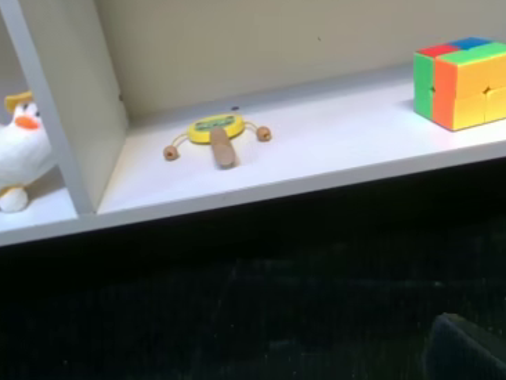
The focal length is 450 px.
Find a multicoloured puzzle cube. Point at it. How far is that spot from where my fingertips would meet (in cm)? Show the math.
Where the fingertips would meet: at (213, 316), depth: about 9.9 cm
Multicoloured puzzle cube: at (467, 69), depth: about 30.4 cm
Ahead = object depth - fingertip depth = 30.4 - 9.9 = 20.5 cm
Right of the fingertips: about 17.2 cm
Down from the fingertips: about -10.3 cm
Total distance = sqrt(ahead^2 + right^2 + down^2) = sqrt(20.5^2 + 17.2^2 + (-10.3)^2) = 28.7 cm
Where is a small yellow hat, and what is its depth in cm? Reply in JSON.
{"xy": [18, 98], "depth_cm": 34.4}
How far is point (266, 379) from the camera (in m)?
0.279
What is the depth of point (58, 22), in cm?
31.9
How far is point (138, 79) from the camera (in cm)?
47.3
